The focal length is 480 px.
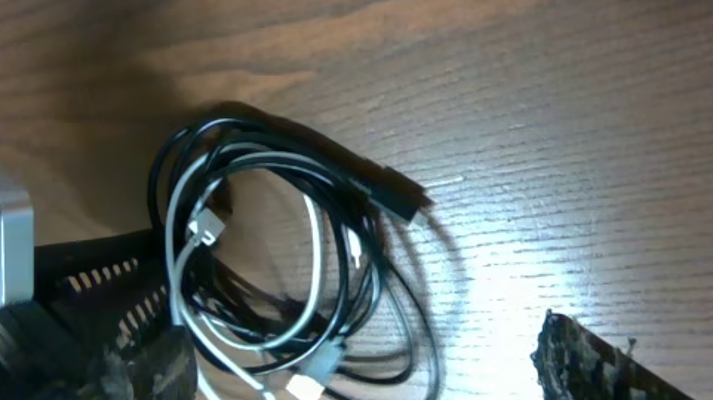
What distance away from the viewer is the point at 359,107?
0.675 ft

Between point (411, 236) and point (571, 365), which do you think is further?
point (411, 236)

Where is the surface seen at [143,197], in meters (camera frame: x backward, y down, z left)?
(-0.270, -0.001, 0.120)

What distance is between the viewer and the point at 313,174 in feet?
0.713

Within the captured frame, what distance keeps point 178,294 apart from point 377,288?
99 millimetres

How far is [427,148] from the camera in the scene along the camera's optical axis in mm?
202

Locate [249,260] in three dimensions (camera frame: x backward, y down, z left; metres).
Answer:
(-0.258, 0.032, 0.057)

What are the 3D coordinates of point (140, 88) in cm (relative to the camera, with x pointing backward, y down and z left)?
(-24.4, -5.7, 11.0)

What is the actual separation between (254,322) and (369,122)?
131 millimetres

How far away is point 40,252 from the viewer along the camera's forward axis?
0.211 m

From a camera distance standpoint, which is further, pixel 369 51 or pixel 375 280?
pixel 375 280

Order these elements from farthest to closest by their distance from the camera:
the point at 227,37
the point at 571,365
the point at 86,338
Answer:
the point at 227,37, the point at 86,338, the point at 571,365

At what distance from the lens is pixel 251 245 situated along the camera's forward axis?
254mm

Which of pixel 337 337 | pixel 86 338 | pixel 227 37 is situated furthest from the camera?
pixel 337 337

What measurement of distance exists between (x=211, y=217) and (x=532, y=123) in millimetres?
158

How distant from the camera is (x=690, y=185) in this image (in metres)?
0.172

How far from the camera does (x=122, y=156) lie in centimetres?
26.4

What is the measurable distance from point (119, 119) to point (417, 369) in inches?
8.04

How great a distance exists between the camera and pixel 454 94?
0.190 metres

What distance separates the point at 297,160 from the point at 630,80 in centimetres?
13.4

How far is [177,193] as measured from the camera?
23.9 cm

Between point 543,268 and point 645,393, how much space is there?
143 millimetres

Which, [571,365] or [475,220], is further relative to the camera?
[475,220]
